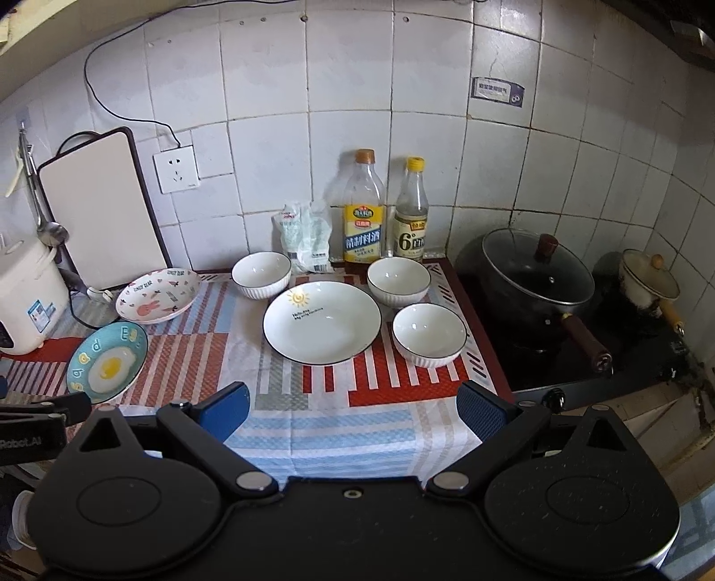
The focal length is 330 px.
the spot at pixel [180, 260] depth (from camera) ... 703 millimeters.
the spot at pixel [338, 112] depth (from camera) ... 523 millimeters.
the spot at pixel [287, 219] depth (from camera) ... 649 millimeters.
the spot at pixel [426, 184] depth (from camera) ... 635 millimeters.
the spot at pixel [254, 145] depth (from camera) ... 549 millimeters.
